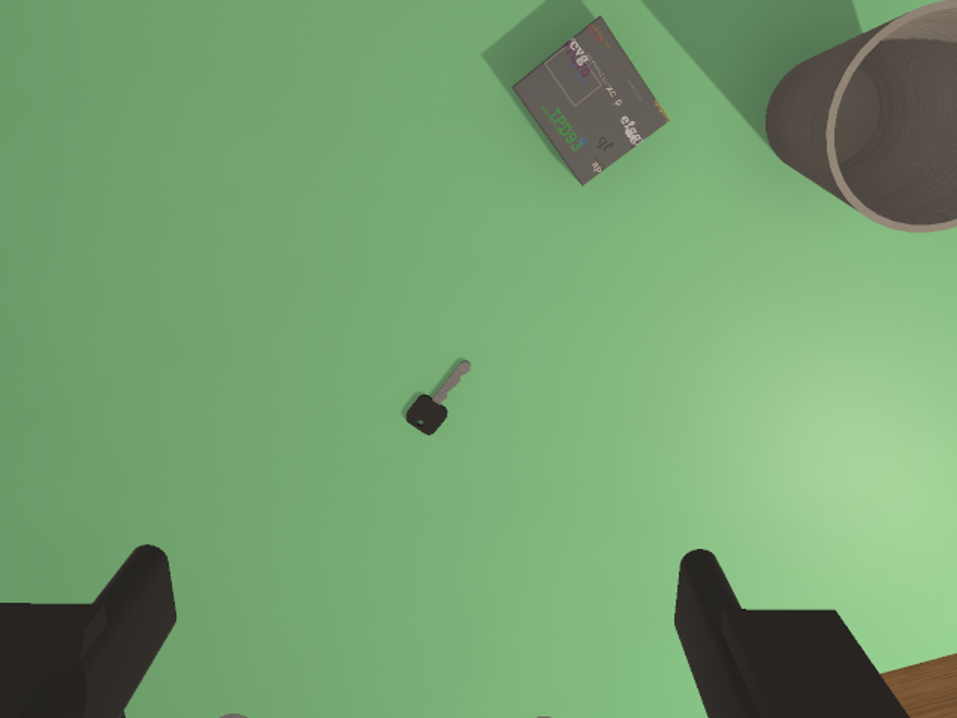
1. How far past the fingertips, in the pointing direction, is the box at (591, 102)? Use mm. No need to be exact. Just the number.
281
2. Give the horizontal offset in the image from the fingertips to the cup. Use mm. No need to be exact. Just the number. Use signs: + is left.
-213
3. Is the box sitting left or right of the fingertips?
right
4. In the wrist view, how should the gripper be shifted to sit in line with the surface at (316, 45)? Use mm. No need to be exact. Just the number. Positive means left and down.
(77, -109)
5. How far do the fingertips need to slide left or right to match up with the surface at (491, 275)? Use mm. No need to be exact. Just the number. Use signs: + is left.
-15
6. I need the distance from the fingertips to the key. Use mm. No need to be exact. Just the number.
315
7. how much distance between gripper fingers and the surface at (950, 335)
Use mm. No need to be exact. Just the number.
406
